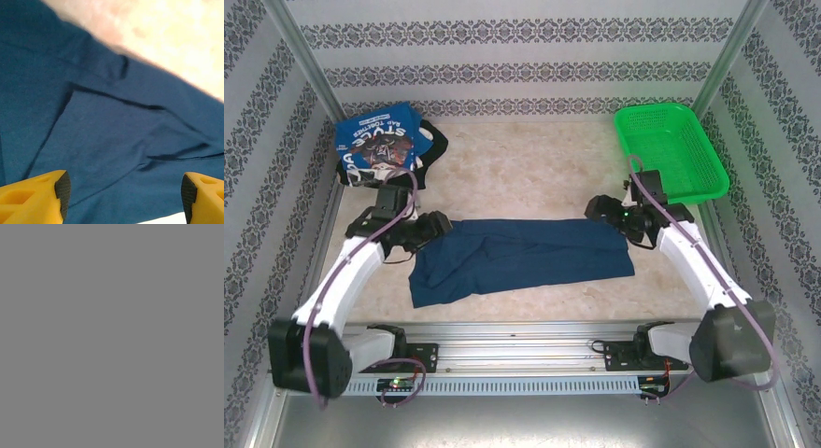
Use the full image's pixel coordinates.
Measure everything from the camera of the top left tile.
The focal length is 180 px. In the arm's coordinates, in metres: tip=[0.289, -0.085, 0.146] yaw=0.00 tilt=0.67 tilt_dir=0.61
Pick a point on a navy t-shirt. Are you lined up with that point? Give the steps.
Navy t-shirt: at (118, 140)
Spot straight below the gripper: (63, 137)
Offset right in the image ≈ 0.069 m
Offset up in the image ≈ -0.013 m
Image right, in the arm's axes = (cos(yaw), sin(yaw)) = (cos(0.00), sin(0.00)) = (1.000, 0.000)
Image up, in the arm's axes = (-sin(yaw), cos(yaw)) = (0.000, 1.000)
Move = offset right × image right + offset up × image up = 0.069 × (1.000, 0.000) + (-0.013) × (0.000, 1.000) = (0.069, -0.013) m
Target = tip + move = (0.289, -0.085) + (0.069, -0.013) = (0.358, -0.098) m
Distance to move = √(0.069² + (-0.013)²) = 0.070 m
Lined up (within 0.02 m)? 0.070 ≥ 0.02, so no
